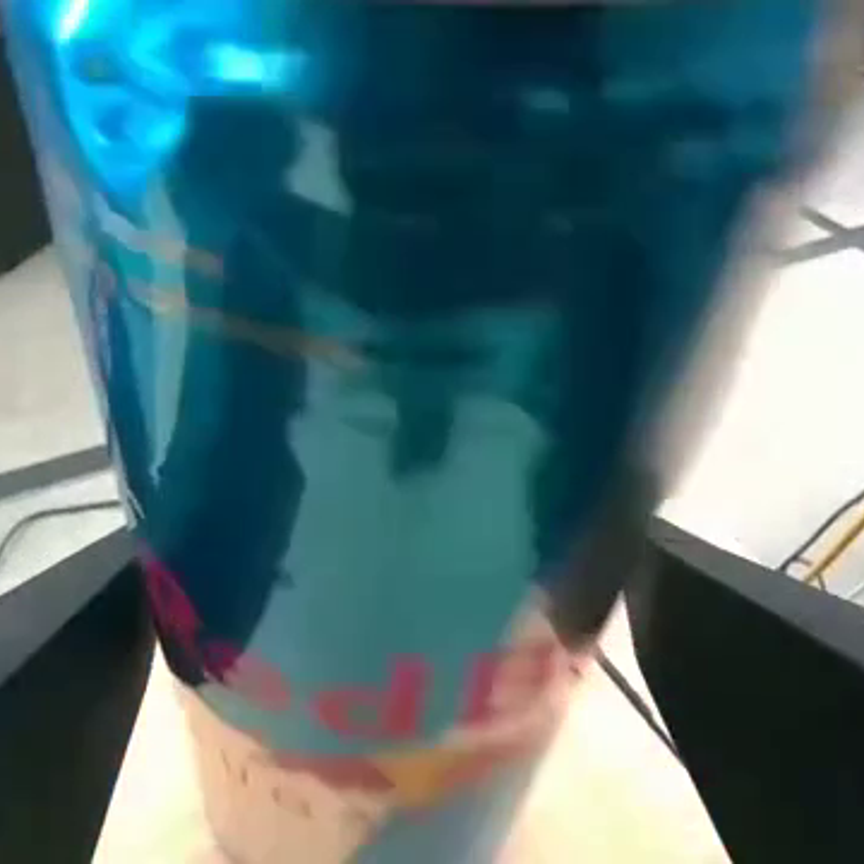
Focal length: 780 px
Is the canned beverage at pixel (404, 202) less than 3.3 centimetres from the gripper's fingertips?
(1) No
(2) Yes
(1) No
